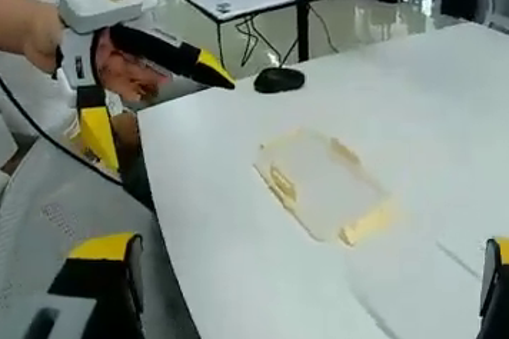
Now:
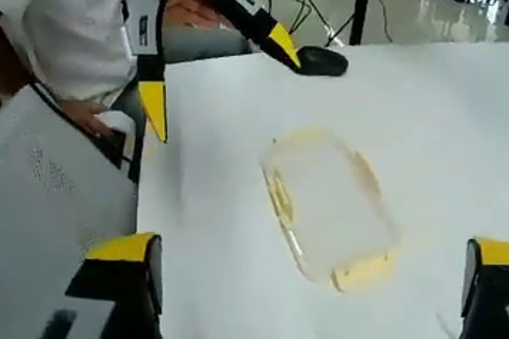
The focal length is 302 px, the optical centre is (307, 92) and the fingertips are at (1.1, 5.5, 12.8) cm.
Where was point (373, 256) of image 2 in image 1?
[371, 212]
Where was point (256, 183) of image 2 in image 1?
[255, 182]
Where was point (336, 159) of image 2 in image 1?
[319, 147]
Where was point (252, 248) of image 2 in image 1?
[268, 230]
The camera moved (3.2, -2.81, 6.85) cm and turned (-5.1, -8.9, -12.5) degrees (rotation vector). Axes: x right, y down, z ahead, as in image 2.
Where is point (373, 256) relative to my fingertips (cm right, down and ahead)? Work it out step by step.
In image 1: (371, 212)
Lens distortion: too large to triangulate
Estimated depth ≈ 25.2 cm
Right of the camera ≈ 6.3 cm
Down from the camera ≈ 15.6 cm
From the fingertips = (right, down, depth) - fingertips = (6.3, 15.6, 25.2) - (1.1, 5.5, 12.8) = (5.2, 10.1, 12.4) cm
Between the fingers? no
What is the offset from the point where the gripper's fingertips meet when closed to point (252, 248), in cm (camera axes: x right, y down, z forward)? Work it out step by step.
In image 1: (268, 230)
Lens distortion: too large to triangulate
Estimated depth ≈ 25.4 cm
Right of the camera ≈ -5.2 cm
Down from the camera ≈ 14.6 cm
From the fingertips = (right, down, depth) - fingertips = (-5.2, 14.6, 25.4) - (1.1, 5.5, 12.8) = (-6.3, 9.1, 12.6) cm
Between the fingers? no
